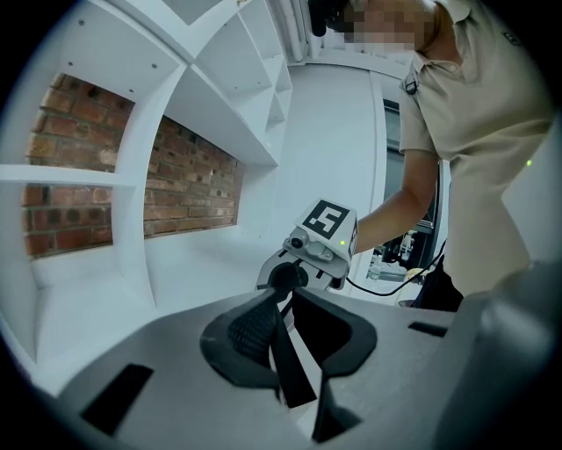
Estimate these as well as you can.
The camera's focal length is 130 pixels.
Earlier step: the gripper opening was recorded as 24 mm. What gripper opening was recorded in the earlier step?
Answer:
The recorded gripper opening was 24 mm.
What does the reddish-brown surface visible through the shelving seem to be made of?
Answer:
Brick and mortar
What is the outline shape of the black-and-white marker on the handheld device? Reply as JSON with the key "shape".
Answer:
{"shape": "square"}
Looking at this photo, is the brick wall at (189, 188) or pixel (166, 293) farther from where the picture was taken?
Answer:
The brick wall at (189, 188).
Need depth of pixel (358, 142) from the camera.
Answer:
About 957 mm.
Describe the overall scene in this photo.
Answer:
A fisheye view looks past a gripper's black fingers into a room with white open shelving on the left. Brickwork shows through the backs of some shelves. On the right, a person in a beige short-sleeved top is reaching toward a white handheld device with a black-and-white square marker on it.
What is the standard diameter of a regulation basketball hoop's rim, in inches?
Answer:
18 inches
